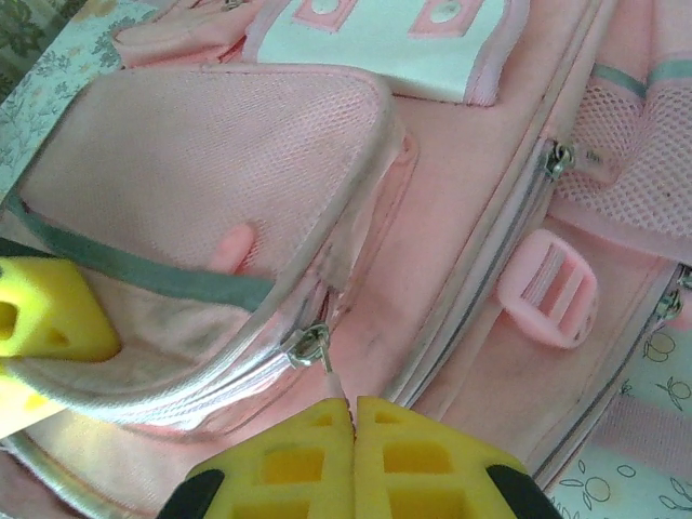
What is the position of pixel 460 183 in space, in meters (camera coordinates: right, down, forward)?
(0.037, -0.026, 0.142)

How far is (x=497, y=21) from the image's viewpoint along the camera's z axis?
0.159 m

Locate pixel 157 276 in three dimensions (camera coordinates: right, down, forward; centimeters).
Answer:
(-6.4, 0.6, 14.0)

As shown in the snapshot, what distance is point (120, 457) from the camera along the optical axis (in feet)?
0.421

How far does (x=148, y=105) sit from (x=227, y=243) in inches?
3.63

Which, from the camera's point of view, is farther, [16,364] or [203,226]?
[203,226]

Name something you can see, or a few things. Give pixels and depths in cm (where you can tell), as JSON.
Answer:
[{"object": "pink buckle", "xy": [546, 303]}, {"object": "zipper", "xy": [309, 346], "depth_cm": 11.2}]

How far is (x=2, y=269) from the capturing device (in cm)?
11.0

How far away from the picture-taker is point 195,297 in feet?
0.419

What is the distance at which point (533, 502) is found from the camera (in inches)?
2.13

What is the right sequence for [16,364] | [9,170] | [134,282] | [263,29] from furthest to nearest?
[9,170], [263,29], [134,282], [16,364]

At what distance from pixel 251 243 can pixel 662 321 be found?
176mm

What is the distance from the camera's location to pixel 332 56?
177 millimetres

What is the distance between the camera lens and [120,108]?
0.192 m

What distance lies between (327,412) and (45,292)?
3.45 inches

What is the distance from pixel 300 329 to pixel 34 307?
72 mm

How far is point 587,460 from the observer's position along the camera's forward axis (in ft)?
0.586
